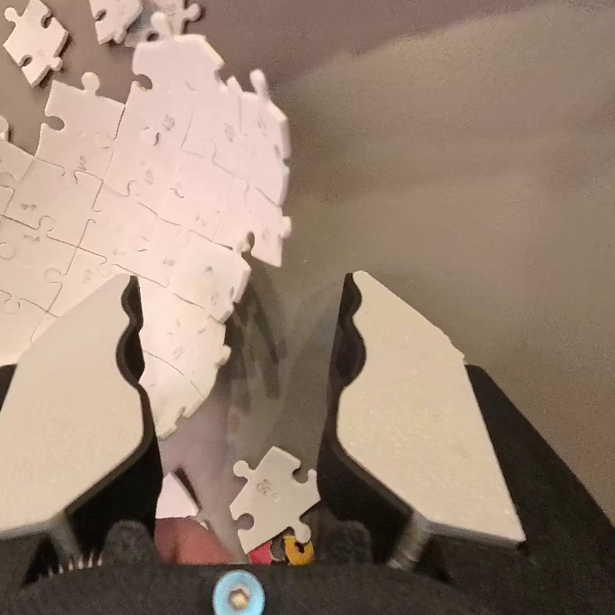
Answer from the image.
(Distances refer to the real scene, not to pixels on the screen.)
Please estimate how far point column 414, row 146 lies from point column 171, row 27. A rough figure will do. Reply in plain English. Roughly 11 centimeters in a straight line.
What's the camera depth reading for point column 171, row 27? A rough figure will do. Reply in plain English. 16 centimeters, roughly.
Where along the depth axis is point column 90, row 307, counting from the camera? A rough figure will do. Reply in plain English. Somewhere near 10 centimeters.
